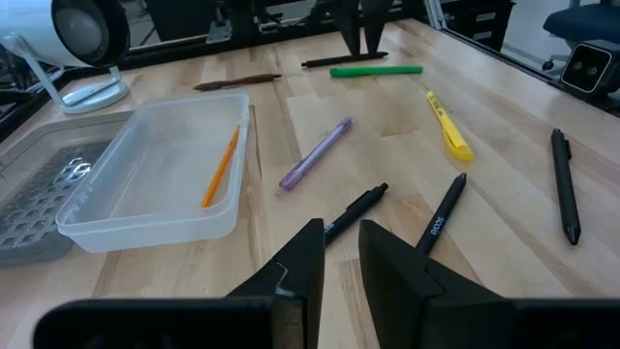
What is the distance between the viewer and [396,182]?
28.8 centimetres

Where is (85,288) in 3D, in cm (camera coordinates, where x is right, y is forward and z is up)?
(-17.4, 23.8, -8.5)

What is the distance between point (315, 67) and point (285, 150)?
0.784 feet

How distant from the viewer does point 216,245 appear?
0.843ft

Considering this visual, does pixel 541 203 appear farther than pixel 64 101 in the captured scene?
No

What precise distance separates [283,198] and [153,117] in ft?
0.757

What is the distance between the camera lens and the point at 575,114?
1.126 ft

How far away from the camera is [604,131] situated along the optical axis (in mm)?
313

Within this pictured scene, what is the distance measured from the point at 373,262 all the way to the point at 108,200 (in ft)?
1.001

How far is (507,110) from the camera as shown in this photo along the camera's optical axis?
0.365m

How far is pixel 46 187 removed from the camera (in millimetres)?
334

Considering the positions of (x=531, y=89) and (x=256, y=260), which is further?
(x=531, y=89)

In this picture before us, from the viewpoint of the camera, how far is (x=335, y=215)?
0.268 m

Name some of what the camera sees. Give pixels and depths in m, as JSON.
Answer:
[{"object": "green pen", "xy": [376, 70], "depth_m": 0.489}, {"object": "orange pencil", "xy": [221, 165], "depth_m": 0.332}]

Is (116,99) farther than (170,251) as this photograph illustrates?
Yes

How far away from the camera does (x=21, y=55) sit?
44.5cm

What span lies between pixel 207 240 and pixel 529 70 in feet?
1.604

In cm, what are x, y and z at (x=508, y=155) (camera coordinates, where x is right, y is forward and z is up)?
(18.5, 29.5, 2.1)
